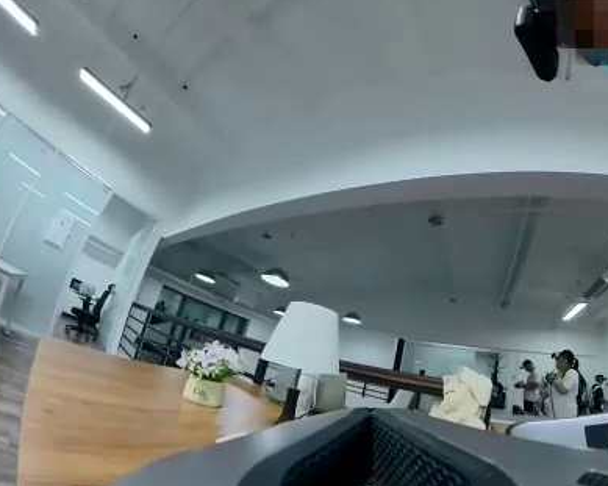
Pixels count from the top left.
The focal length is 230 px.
Along the viewing direction, how far away is the spot at pixel (x=533, y=167)?

Approximately 3.0 ft

checking depth order, the spot at pixel (x=546, y=180) or the spot at pixel (x=189, y=124) nearer the camera?

The spot at pixel (x=546, y=180)

Locate a lamp and estimate the distance from the camera (feet). If something is missing from the image, reply 'unknown'.

(x=299, y=347), 1.7 ft

